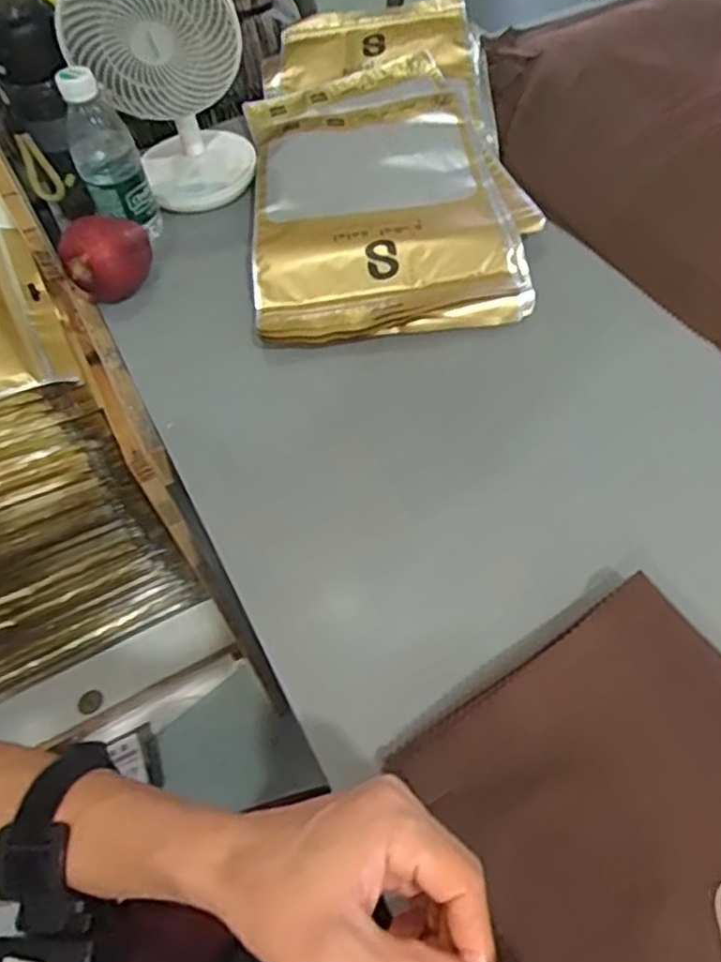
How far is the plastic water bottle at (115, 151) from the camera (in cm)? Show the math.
Opposite edges: (81, 66), (151, 238)
Real size: about 18.1 cm
Size in pixels = sqrt((151 - 81)^2 + (238 - 66)^2) = 186 px
Focal length: about 710 px
Distance = focal length * real size / size in pixels = 710 * 18.1 / 186 = 69.1 cm
